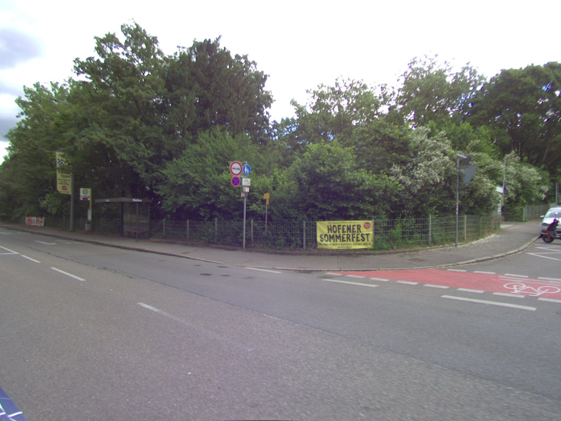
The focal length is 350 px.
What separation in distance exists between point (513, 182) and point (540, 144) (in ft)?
51.7

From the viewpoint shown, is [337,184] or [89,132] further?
[89,132]

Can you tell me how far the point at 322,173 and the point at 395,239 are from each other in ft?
14.7

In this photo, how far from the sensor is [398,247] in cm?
1301

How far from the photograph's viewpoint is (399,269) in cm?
1037

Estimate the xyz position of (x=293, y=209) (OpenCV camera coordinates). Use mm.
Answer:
(494, -39, 13739)

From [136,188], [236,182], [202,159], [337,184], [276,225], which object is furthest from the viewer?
[136,188]

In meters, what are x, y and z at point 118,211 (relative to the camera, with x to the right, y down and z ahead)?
(-12.43, 0.10, 26.29)

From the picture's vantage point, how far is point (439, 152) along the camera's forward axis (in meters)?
13.2

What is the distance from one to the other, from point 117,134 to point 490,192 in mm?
20529

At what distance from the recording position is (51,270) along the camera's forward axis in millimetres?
9277

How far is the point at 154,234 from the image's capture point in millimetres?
20675

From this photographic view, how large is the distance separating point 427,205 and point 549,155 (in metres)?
38.5

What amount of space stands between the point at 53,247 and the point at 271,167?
11974mm

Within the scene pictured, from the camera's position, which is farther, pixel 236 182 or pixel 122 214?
pixel 122 214

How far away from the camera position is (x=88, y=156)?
2551 cm

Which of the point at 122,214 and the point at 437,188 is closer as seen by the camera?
the point at 437,188

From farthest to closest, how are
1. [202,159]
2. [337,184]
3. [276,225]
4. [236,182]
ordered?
[202,159], [276,225], [236,182], [337,184]

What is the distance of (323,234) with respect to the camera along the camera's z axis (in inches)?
513

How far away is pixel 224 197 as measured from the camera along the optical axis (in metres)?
16.2

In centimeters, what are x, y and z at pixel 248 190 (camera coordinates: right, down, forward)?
(-136, -82, 1466)

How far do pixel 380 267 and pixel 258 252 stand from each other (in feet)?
16.4

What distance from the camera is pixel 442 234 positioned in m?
14.1
